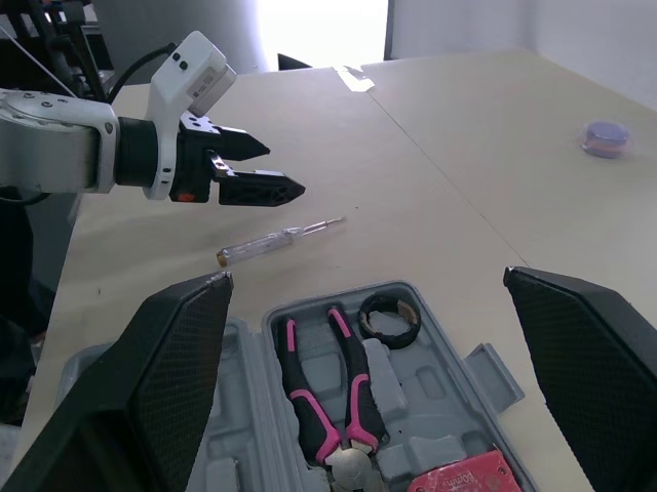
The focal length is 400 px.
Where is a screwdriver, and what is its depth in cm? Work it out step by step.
Location: (271, 241)
Opposite edges: (217, 260), (344, 218)
Size in the image = sqrt((344 - 217)^2 + (260 - 218)^2) = 134 px
True size ≈ 12.9 cm
Depth = focal length * true size / size in the image = 400 * 12.9 / 134 = 38.5 cm
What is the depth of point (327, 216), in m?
0.402
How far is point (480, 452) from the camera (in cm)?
22.0
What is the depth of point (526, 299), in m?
0.090
